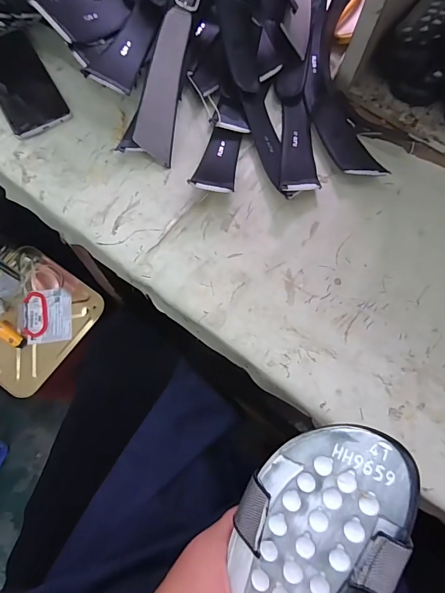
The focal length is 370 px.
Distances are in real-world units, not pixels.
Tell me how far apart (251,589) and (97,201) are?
383 mm

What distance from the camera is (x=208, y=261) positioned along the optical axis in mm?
400

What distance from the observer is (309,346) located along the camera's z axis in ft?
1.24

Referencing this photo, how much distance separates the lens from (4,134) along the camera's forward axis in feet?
1.45

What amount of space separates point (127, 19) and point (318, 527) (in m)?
0.54

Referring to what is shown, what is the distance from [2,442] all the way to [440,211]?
1.12 m

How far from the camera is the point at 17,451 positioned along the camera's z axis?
3.292 feet

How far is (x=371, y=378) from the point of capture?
0.37 meters

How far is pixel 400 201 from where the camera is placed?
1.417 feet

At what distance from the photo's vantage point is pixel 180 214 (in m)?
0.42

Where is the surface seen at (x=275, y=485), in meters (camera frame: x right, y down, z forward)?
(0.036, 0.129, 0.256)

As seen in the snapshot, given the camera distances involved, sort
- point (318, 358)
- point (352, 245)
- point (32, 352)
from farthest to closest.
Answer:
point (32, 352)
point (352, 245)
point (318, 358)

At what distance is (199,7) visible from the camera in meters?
0.41

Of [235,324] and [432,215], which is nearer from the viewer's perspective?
[235,324]

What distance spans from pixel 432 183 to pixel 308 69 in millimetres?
217

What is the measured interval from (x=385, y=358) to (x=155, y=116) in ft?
1.21

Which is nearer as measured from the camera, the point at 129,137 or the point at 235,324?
the point at 235,324

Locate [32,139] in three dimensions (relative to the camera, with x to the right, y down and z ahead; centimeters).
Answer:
(-23.2, -19.3, 44.0)

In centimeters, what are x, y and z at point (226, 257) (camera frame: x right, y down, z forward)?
(0.5, -4.4, 40.3)

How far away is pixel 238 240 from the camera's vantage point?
0.41 m

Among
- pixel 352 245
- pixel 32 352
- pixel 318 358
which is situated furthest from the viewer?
pixel 32 352

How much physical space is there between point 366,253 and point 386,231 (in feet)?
0.13

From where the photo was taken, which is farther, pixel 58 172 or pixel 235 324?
pixel 58 172
